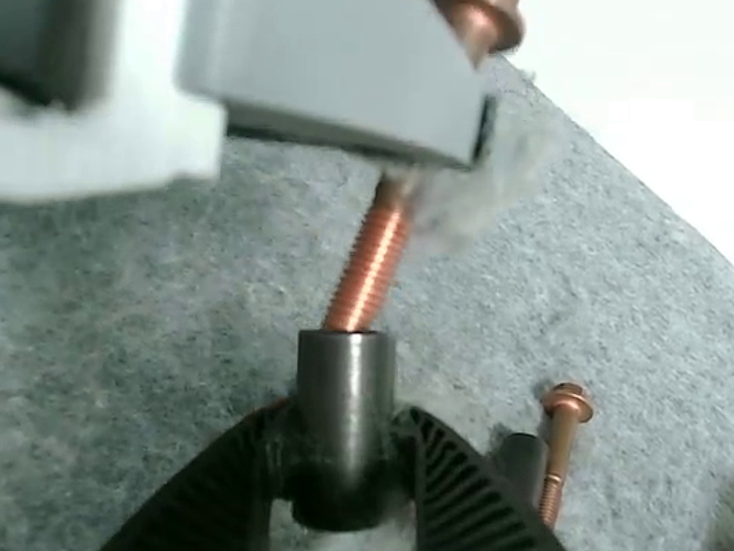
Seen from the camera, pixel [492, 237] lies at a depth of 32.0 centimeters.
The distance from the camera to the black sleeve at [343, 405] comes out to 10.5 centimeters.
Checking pixel [507, 441] against pixel [201, 536], the farther from the camera turns out to be pixel [507, 441].
The distance separating the black sleeve at [343, 405] and pixel [53, 212] is roughly 16.1 centimeters.
Pixel [712, 234] lies at a distance from pixel [201, 536] of about 42.2 centimeters.
Along the camera's viewing axis, pixel [300, 502] is 10.6 centimeters out.
From the lens, pixel [53, 212] is about 21.9 centimeters away.
